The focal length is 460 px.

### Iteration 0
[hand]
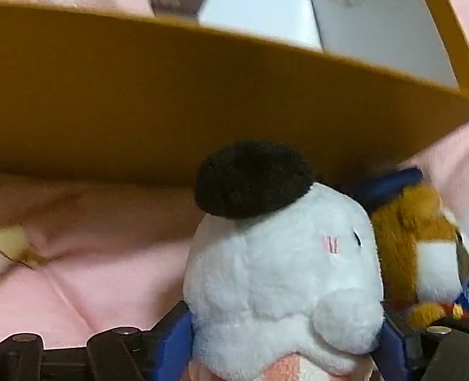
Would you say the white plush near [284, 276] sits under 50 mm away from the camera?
No.

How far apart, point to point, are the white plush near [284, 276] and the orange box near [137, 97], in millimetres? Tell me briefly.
Just about 85 mm.

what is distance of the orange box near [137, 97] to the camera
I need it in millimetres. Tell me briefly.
The orange box near [137, 97] sits about 164 mm away.


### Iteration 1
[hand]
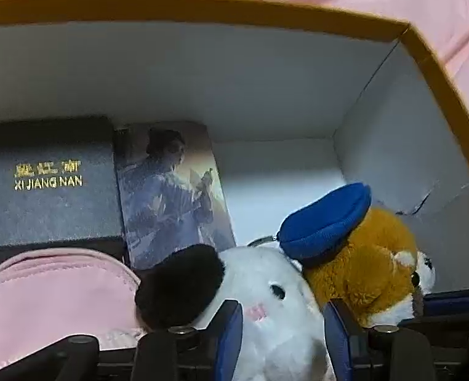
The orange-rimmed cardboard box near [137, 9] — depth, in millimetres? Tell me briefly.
The camera is 191 mm from the orange-rimmed cardboard box near [137, 9].

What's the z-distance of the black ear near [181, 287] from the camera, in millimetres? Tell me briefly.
It's 164 mm away.

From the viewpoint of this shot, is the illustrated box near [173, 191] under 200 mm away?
No.

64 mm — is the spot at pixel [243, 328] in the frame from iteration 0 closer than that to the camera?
No.

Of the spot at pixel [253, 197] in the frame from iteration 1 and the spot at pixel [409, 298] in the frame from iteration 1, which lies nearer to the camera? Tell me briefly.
Pretty sure it's the spot at pixel [409, 298] in the frame from iteration 1.

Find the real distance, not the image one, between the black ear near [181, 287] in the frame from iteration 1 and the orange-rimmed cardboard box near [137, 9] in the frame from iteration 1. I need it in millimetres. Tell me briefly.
Close to 121 mm.

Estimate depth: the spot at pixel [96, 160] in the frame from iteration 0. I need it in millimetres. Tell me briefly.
Somewhere near 201 mm.

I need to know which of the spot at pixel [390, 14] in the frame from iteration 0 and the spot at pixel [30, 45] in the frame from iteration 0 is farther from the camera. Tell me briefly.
The spot at pixel [390, 14] in the frame from iteration 0.

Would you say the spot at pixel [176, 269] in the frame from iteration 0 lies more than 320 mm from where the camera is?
No.

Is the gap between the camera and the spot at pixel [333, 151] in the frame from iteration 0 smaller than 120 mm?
No.

